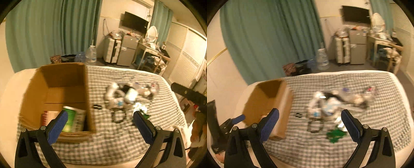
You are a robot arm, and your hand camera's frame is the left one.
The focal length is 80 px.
Q1. How far does the brown cardboard box near column 38, row 93 lie from the point of view of this shot (mm)?
A1. Approximately 280 millimetres

Q2. How far does the white suitcase near column 112, row 52 lie from the point of view of this shot (mm)?
A2. Approximately 1575 millimetres

Q3. How far does the red-and-white packet near column 46, row 117 lie from the point of view of this shot (mm)?
A3. Approximately 245 millimetres

Q4. How far does the green-and-white canister near column 70, row 116 lie from the point of view of this shot (mm)?
A4. Approximately 229 millimetres

Q5. How far does the spot at column 112, row 75 lie from the point of view of this shot (mm)?
A5. Approximately 501 millimetres

Q6. How far does the small grey fridge near column 127, row 52 lie from the point of view of this shot (mm)?
A6. Approximately 1587 millimetres

Q7. How far is the checked bed cover near column 103, row 144 from me, looking through this camera (mm)?
A7. Approximately 242 millimetres

Q8. What's the range from the camera to the cluttered desk near column 152, row 52 (mm)?
A8. Approximately 1486 millimetres

